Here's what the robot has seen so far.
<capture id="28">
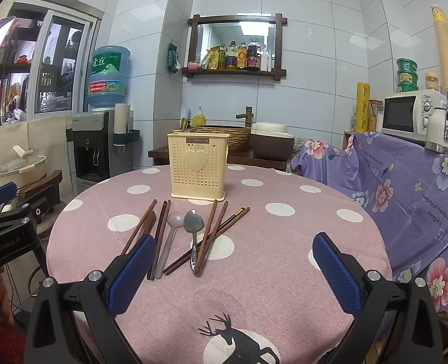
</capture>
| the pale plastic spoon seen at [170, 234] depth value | 13 in |
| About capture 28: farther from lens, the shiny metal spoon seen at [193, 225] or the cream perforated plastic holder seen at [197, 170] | the cream perforated plastic holder |
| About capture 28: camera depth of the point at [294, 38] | 43 in |
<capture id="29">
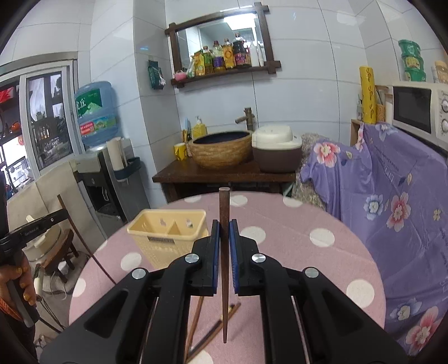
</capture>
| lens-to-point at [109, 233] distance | 40 in |
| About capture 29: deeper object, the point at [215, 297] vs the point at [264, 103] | the point at [264, 103] |
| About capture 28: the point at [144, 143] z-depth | 46 in |
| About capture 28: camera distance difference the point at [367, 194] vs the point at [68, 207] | 18 in |
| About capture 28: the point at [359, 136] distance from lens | 39 in |
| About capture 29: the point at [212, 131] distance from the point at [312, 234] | 40 in |
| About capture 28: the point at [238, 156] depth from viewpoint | 40 in |
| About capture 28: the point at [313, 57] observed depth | 44 in |
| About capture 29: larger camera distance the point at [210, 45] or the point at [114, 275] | the point at [210, 45] |
